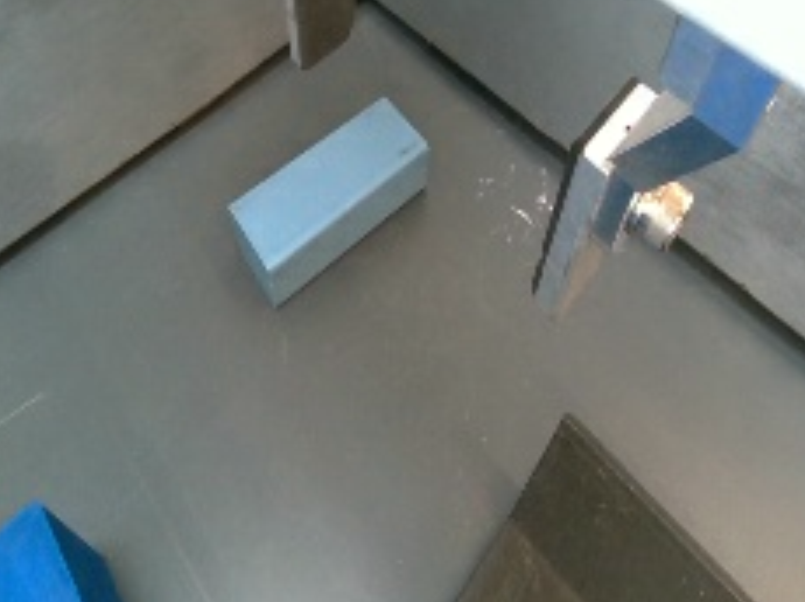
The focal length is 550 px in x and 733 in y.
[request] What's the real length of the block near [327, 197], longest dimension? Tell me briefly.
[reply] Approximately 10.2 cm.
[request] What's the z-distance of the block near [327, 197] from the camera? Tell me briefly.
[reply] The camera is 27.6 cm from the block near [327, 197].
